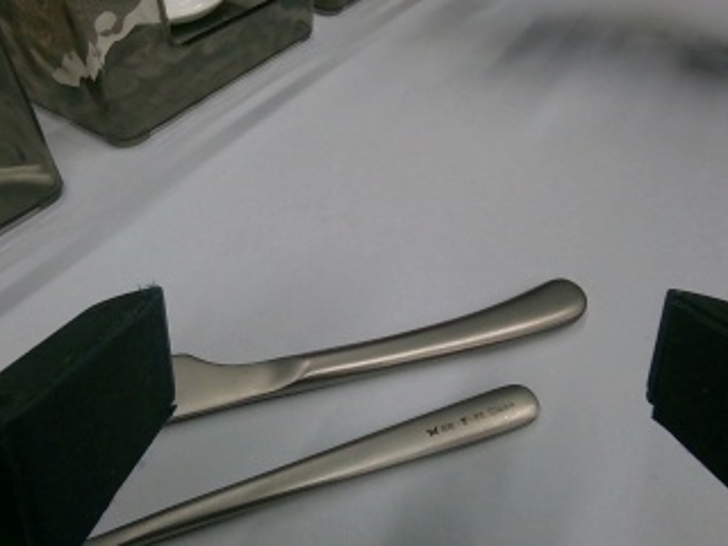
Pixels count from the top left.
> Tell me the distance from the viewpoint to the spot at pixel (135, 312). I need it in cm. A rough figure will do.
~8 cm
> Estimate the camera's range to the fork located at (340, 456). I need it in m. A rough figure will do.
~0.13 m
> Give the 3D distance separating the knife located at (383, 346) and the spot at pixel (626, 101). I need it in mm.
~233 mm
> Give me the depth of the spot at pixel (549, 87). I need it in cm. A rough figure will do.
~29 cm
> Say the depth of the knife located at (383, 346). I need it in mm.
~156 mm
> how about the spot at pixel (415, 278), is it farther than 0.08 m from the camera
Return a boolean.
true
